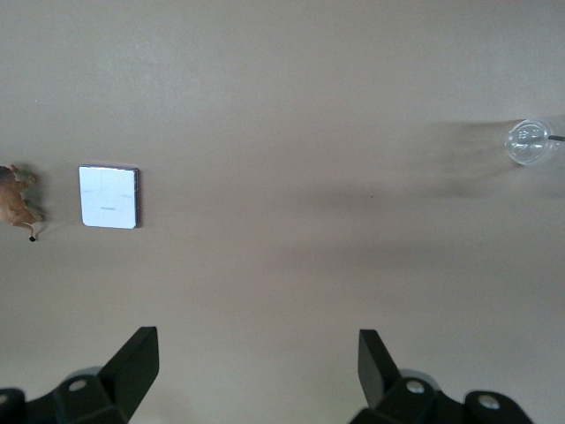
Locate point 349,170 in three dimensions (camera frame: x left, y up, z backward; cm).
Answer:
(-9.0, 6.1, -48.0)

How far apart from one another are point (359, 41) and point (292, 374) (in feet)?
1.698

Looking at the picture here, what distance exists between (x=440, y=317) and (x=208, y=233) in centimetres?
38.8

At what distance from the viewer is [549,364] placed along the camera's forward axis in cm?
56.6

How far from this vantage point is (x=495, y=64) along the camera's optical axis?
44.4cm

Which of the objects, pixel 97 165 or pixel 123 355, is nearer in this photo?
pixel 123 355

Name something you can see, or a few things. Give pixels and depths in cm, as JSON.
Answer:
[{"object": "lion statue", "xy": [16, 201], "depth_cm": 45.6}, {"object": "phone", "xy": [109, 196], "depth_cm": 47.2}]

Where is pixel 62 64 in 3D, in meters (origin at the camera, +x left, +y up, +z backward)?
(0.292, 0.195, -0.444)

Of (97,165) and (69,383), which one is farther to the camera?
(97,165)

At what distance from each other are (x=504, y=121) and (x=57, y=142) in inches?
24.25

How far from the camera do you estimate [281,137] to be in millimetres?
468

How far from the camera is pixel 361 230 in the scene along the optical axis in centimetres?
50.4

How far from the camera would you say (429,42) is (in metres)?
0.438

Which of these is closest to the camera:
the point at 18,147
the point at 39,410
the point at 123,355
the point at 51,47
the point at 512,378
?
the point at 39,410

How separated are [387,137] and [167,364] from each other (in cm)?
49.9

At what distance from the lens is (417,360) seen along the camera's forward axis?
564 mm

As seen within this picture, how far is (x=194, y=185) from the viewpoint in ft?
1.594

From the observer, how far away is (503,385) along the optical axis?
577 mm
